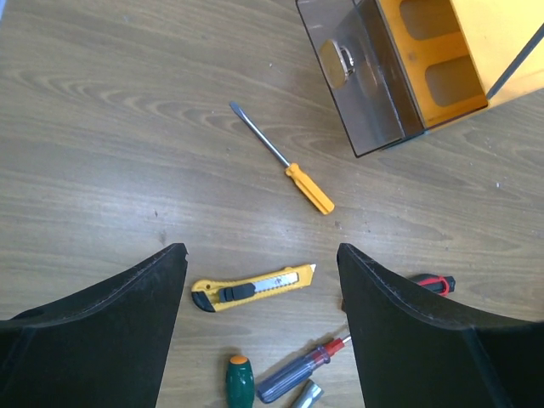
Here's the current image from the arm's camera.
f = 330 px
Comparing the green-handled screwdriver @ <240, 382> and the red utility knife @ <433, 282>, the smaller distance from the camera belongs to the green-handled screwdriver.
The distance between the camera and the silver L-shaped wrench @ <308, 393> comes out to 34.3 centimetres.
Measured from the camera, point <246, 66> sits behind point <134, 278> by 26.9 centimetres.
The distance separating the red collar @ <334, 347> and the yellow utility knife @ <251, 288> is roughly 11.4 centimetres.
In this image, the depth of the red collar @ <334, 347> is roughly 35.6 centimetres.
The estimated depth of the yellow utility knife @ <251, 288> from the camera is 33.2 centimetres.
The camera is separated from point <124, 325> by 9.0 centimetres.
Along the camera's viewing axis, point <298, 40> is 39.6 centimetres out.
